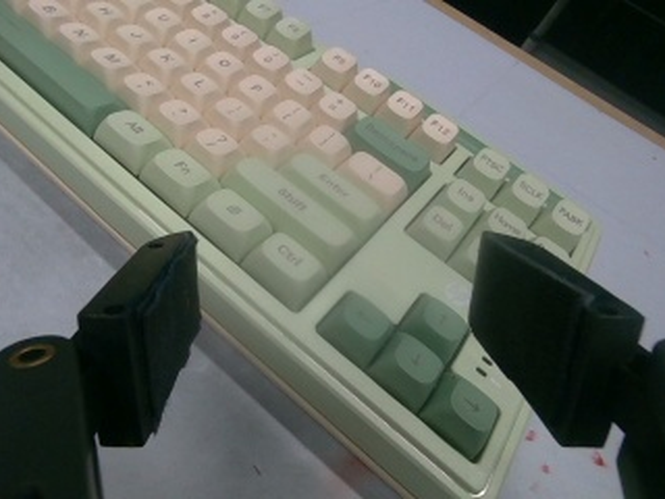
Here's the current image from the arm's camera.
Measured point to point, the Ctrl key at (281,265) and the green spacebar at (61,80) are 4 inches apart.
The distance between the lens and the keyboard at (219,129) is 6 inches.
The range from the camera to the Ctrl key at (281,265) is 5 inches.
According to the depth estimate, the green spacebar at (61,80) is 6 inches from the camera.
